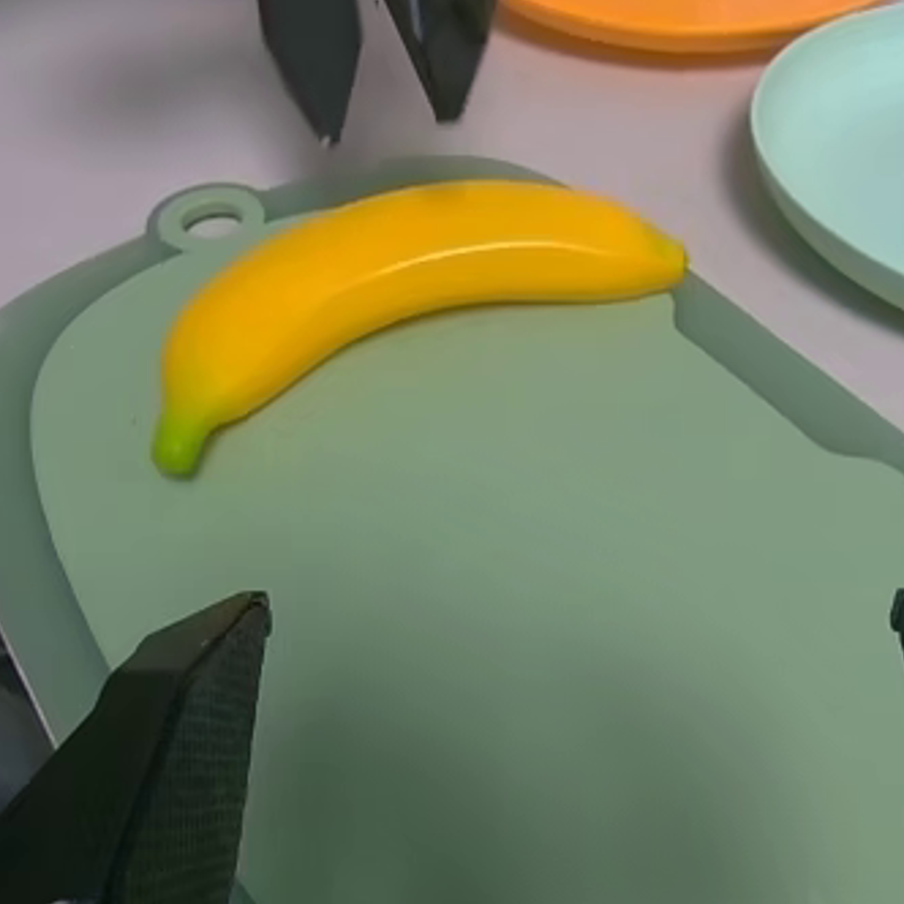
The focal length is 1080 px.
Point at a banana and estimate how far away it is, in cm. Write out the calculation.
Pixel: (396, 254)
Edge pixels: (161, 380), (615, 204)
Size in the image = √((615 - 161)² + (380 - 204)²) = 487 px
Physical size ≈ 14.3 cm
Depth = focal length · physical size / size in the image = 1080 · 14.3 / 487 = 31.7 cm
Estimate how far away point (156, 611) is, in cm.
26.0
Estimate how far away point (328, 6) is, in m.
0.283
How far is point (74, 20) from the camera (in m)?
0.454
